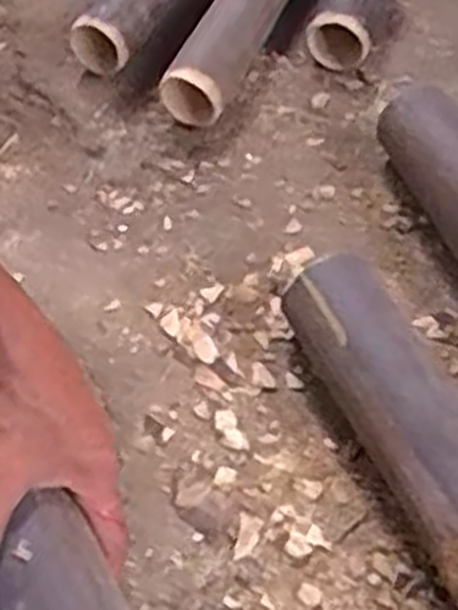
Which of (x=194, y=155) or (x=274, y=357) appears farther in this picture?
(x=194, y=155)

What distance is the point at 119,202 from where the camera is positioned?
80.7 cm

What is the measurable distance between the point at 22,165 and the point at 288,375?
31.6 cm

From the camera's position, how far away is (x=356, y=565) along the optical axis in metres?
0.63

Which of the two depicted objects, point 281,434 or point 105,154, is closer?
point 281,434

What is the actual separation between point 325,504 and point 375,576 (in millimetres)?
58

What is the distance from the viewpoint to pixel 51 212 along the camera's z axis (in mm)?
791

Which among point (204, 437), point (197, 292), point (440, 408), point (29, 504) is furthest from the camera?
point (197, 292)

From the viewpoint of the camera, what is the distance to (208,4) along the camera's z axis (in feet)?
2.94

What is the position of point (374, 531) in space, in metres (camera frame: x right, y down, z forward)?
(0.098, 0.151, 0.644)

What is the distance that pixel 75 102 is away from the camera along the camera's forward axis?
87.3cm

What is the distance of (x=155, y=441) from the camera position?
67.5 centimetres

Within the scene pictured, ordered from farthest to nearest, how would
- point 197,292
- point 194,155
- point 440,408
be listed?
1. point 194,155
2. point 197,292
3. point 440,408

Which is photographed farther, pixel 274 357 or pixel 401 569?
pixel 274 357

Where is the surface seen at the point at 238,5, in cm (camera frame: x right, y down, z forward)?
(0.9, -29.1, 90.4)

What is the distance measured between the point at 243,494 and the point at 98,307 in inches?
7.39

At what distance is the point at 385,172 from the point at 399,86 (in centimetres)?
11.9

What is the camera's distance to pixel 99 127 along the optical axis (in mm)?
868

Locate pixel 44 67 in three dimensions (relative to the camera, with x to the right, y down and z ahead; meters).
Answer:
(-0.175, -0.225, 0.897)

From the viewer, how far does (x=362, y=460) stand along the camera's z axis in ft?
2.19

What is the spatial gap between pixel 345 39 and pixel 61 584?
0.59 m

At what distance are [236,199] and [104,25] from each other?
0.655 feet

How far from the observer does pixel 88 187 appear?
0.82 metres
